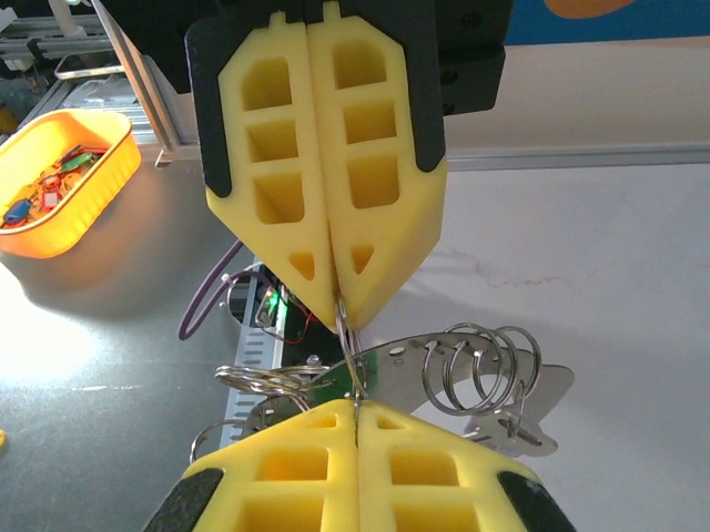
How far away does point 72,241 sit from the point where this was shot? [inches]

21.6 inches.

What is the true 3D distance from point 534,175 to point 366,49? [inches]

23.0 inches.

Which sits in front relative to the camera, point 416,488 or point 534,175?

Point 416,488.

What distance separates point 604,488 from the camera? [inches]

14.3 inches.

